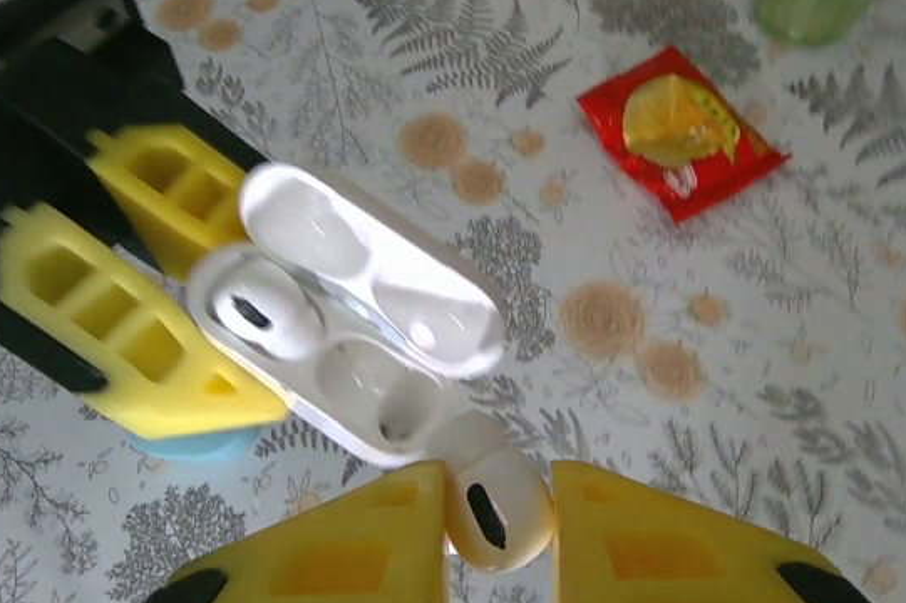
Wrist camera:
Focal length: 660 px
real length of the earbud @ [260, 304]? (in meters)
around 0.02 meters

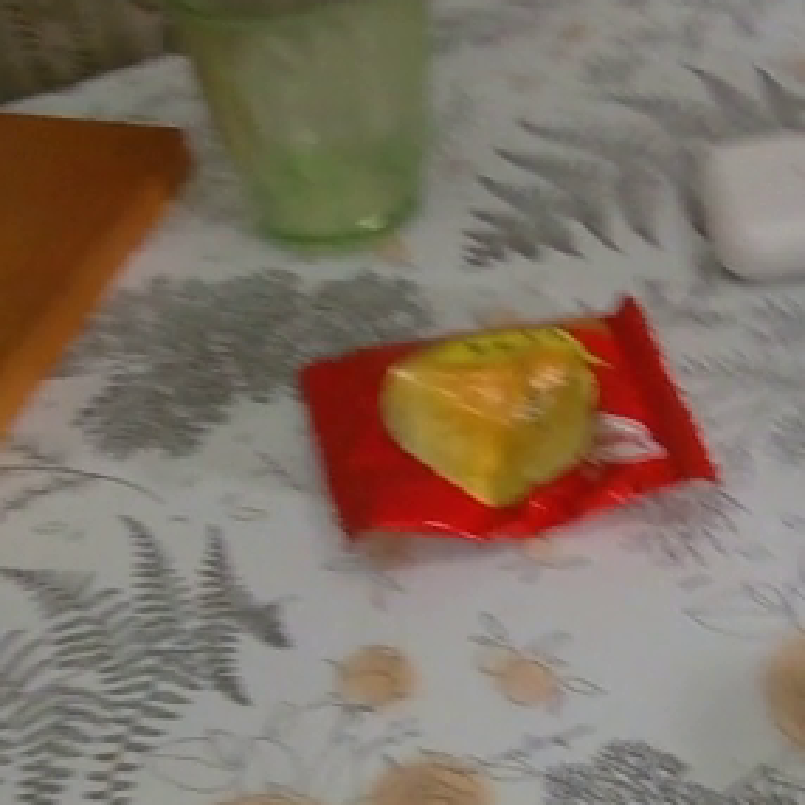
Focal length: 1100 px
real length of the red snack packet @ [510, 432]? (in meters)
around 0.10 meters

